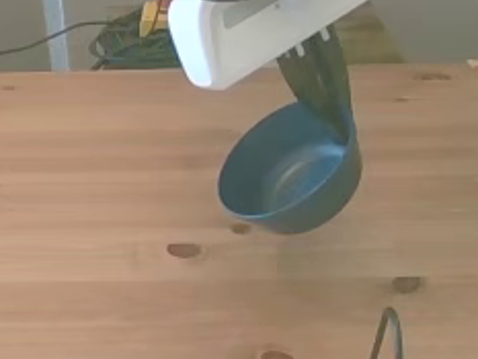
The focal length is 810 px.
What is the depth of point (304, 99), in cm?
65.4
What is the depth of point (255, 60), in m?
0.604
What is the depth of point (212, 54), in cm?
58.4
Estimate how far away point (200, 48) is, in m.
0.580
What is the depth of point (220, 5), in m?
0.591
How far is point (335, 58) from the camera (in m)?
0.644
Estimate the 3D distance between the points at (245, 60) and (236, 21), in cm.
2.9
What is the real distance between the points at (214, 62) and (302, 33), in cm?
8.4
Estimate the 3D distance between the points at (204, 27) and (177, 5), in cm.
3.0
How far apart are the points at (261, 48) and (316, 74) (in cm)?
6.1
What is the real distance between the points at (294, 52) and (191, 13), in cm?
10.1
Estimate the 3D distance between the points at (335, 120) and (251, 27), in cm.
11.1
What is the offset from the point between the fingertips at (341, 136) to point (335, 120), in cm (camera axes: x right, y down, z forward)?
-0.9, -1.3, -1.7
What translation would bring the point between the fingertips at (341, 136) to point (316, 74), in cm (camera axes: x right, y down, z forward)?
-2.6, -4.9, -2.8
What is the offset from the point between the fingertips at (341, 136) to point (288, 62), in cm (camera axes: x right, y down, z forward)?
-5.0, -5.8, -3.4
